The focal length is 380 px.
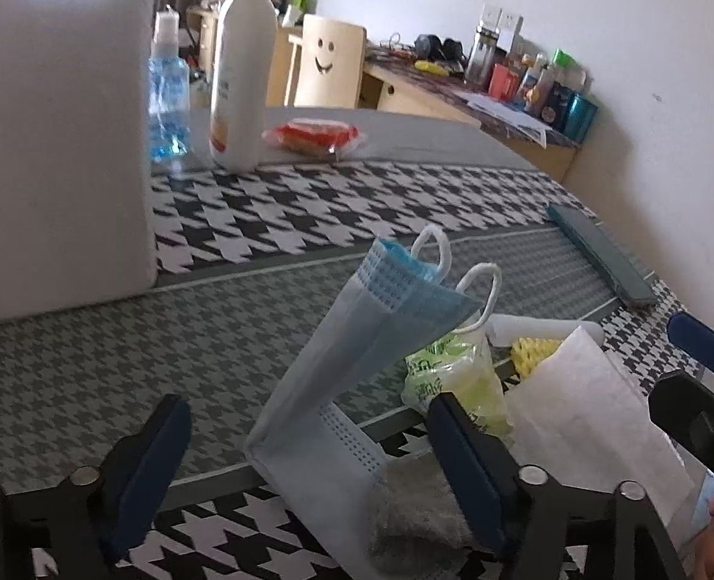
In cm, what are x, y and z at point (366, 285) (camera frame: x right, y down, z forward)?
(0.2, -0.1, 10.1)

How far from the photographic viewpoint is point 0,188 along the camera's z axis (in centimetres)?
9.6

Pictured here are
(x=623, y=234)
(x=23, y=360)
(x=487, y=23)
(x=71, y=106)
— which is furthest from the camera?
(x=487, y=23)

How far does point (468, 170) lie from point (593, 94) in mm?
925

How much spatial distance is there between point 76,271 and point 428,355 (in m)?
0.170

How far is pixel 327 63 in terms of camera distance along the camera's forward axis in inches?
40.42

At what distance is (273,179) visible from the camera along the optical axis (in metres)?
0.293

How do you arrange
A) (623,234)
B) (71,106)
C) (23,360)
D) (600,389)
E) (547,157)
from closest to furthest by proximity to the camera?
1. (71,106)
2. (23,360)
3. (600,389)
4. (547,157)
5. (623,234)

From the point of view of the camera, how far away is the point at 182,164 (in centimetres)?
28.1

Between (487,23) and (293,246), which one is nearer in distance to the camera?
(293,246)

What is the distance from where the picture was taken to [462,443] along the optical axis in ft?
0.287

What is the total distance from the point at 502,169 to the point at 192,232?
0.416 meters

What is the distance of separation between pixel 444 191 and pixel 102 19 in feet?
1.065

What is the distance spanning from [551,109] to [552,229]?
0.879 meters

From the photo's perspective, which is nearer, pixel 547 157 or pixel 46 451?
pixel 46 451

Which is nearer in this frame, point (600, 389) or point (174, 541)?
point (174, 541)

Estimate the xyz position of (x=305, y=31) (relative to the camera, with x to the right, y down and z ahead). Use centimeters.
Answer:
(-14.4, -87.5, 106.4)

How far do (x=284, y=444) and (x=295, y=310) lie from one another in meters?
0.081

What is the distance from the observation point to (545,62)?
969 millimetres

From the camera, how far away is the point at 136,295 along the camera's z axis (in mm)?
174

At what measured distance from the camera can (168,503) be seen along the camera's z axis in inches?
4.37

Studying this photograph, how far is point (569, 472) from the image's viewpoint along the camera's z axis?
0.453 feet

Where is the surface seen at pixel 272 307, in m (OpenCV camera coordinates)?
(-0.044, 0.009, 0.195)
